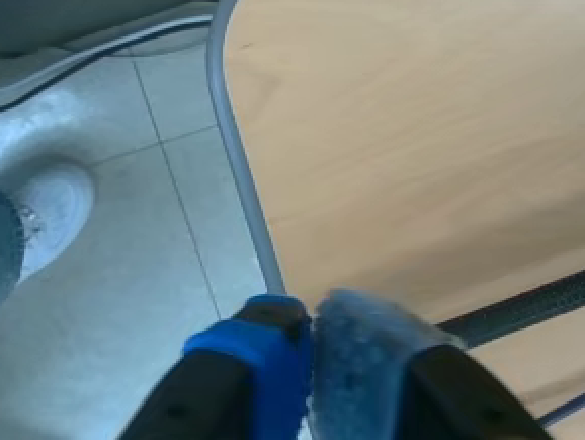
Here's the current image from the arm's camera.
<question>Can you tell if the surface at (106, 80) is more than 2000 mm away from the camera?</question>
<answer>no</answer>
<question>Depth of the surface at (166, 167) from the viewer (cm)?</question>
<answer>Its depth is about 111.7 cm.</answer>
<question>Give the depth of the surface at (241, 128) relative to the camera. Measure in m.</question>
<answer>The camera is 0.348 m from the surface at (241, 128).</answer>
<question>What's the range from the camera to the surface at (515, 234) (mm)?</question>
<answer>Roughly 353 mm.</answer>
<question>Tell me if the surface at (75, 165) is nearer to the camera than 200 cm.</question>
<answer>yes</answer>
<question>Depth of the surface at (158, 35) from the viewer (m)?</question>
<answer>Roughly 1.088 m from the viewpoint.</answer>
